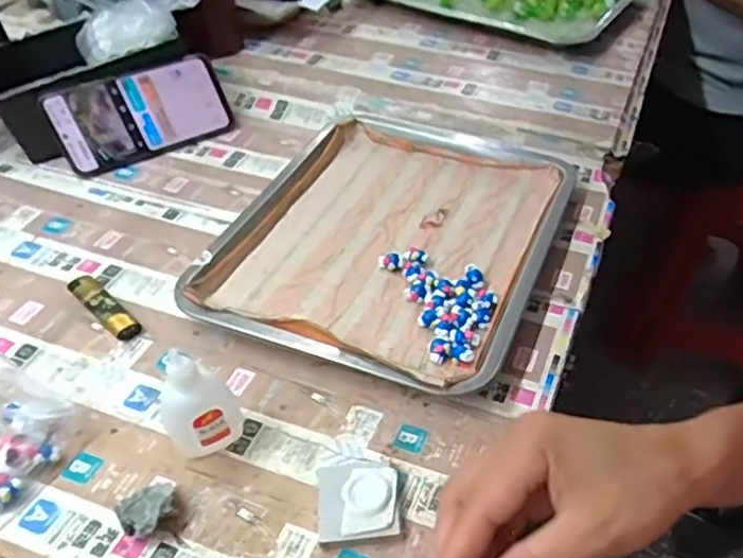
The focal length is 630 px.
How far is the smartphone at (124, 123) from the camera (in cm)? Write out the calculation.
Opposite edges: (57, 139), (222, 88)
Actual span parallel to the image plane ≈ 17.6 cm
Span in the image = √((222 - 57)² + (139 - 88)²) = 173 px
Distance from the camera = focal length · actual span / span in the image = 630 · 17.6 / 173 = 64.1 cm
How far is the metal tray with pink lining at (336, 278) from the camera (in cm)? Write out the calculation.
Opposite edges: (189, 265), (503, 364)
Actual span parallel to the image plane ≈ 29.6 cm
Span in the image = √((503 - 189)² + (364 - 265)²) = 329 px
Distance from the camera = focal length · actual span / span in the image = 630 · 29.6 / 329 = 56.7 cm
